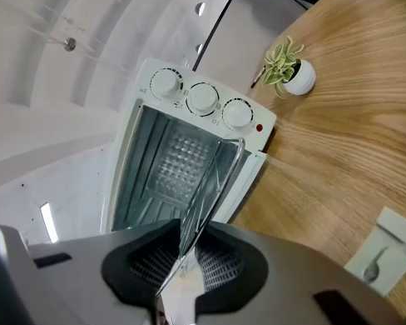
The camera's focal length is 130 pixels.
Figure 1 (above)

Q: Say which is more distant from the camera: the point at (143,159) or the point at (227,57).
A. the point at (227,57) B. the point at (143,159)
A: A
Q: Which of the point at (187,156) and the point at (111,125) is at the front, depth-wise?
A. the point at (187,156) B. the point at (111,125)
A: A
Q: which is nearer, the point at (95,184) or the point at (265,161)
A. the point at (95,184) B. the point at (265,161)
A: B
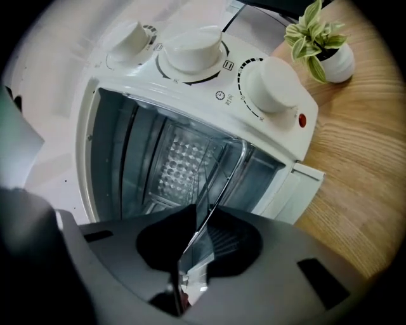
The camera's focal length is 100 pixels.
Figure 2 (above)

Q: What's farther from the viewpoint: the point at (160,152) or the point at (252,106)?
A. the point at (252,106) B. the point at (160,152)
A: B
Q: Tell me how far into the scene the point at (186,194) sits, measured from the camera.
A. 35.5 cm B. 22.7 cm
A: A
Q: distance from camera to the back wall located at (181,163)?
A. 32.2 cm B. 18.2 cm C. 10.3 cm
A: A
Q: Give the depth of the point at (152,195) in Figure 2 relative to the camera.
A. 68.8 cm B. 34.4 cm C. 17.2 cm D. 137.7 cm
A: B
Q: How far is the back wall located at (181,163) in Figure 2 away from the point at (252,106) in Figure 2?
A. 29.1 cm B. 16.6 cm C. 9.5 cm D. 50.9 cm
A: A
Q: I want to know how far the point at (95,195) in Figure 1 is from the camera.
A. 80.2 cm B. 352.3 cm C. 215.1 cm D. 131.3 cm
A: B
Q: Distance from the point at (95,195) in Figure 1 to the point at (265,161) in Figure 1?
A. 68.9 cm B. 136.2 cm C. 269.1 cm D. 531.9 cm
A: D
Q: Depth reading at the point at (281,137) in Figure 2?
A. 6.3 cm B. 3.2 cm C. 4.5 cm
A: A
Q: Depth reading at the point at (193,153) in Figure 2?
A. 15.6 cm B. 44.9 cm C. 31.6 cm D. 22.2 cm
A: C
